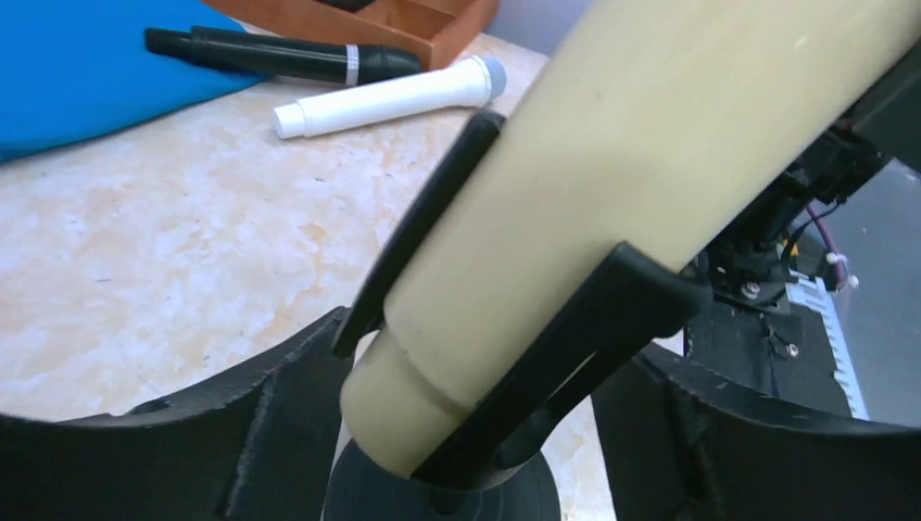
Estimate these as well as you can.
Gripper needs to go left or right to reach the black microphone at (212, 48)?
Should be left.

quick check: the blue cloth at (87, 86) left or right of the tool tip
Confirmed: left.

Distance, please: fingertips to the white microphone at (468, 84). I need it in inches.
Close to 14.1 in.

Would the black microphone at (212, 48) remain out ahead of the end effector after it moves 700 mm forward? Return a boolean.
False

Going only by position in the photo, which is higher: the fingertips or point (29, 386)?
The fingertips are higher in the photo.

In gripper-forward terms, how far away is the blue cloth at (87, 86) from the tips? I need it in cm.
24.7 cm ahead.

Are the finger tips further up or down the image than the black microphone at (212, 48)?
The finger tips are further down in the image.

